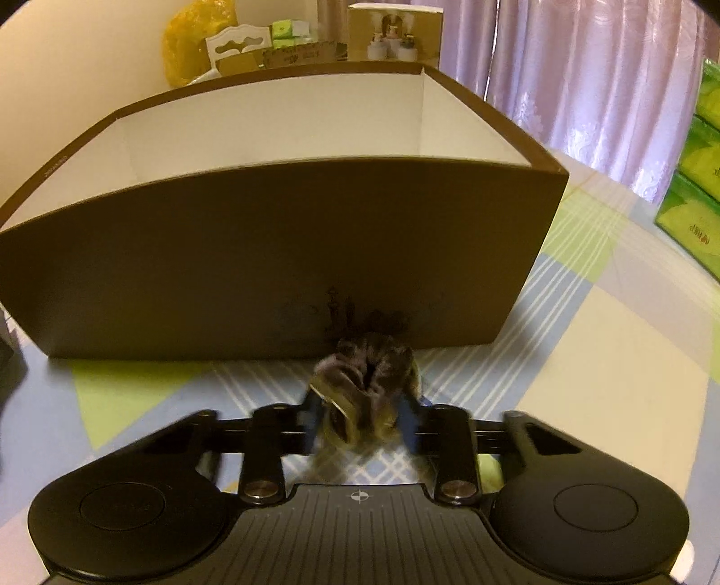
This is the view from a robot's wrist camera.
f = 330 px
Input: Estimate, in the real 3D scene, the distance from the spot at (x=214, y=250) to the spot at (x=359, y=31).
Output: 43.5 cm.
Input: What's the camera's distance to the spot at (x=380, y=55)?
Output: 38.0 cm.
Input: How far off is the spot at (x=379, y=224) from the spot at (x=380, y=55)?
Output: 41.3 cm.
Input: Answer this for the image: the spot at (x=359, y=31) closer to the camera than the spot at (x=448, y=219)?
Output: No.
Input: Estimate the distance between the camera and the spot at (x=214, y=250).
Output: 13.3 cm.
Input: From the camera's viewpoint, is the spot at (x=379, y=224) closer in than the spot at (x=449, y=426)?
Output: No.
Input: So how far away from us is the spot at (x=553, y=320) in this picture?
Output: 20.3 cm.
